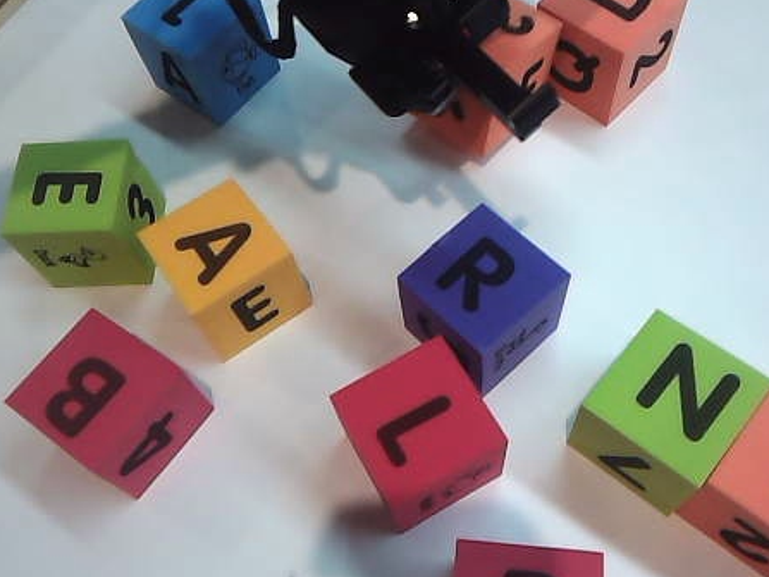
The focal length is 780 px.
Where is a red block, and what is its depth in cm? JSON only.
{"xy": [415, 429], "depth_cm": 29.4}
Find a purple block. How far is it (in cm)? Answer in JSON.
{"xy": [480, 291], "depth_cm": 31.5}
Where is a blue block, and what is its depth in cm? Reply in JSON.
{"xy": [200, 38], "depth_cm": 38.5}
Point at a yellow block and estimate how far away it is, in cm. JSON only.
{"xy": [226, 264], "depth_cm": 33.1}
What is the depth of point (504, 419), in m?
0.34
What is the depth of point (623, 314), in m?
0.36
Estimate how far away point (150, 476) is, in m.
0.34
